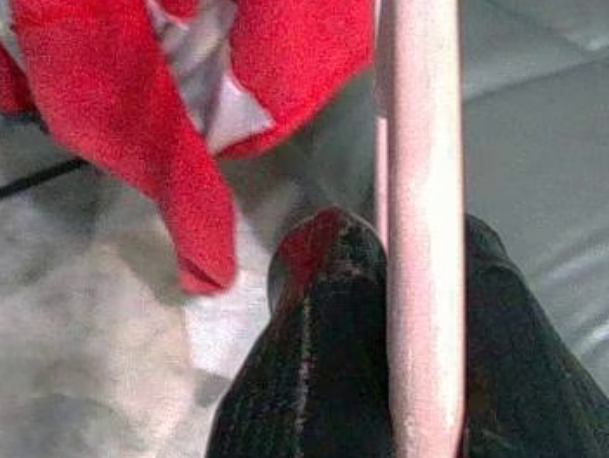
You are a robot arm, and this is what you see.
Operator: Would you say the spot at (x=340, y=354) sits under 0.16m away from the camera? Write 1 for yes and 0 for no.
Robot: 1
Operator: Need the farther of the spot at (x=311, y=61) and the spot at (x=176, y=353) from the camera.
Robot: the spot at (x=176, y=353)
Operator: Compute the depth of the spot at (x=283, y=115) in camera coordinates. Report lengths in m.
Robot: 0.504m
Operator: How far away from the viewer does the spot at (x=590, y=299) sit in m?
Robot: 0.464m
Operator: Let me know the depth of the spot at (x=536, y=209). Report lengths in m.
Robot: 0.506m
Operator: What's the camera depth reading for the spot at (x=202, y=58) in m?
Robot: 0.490m
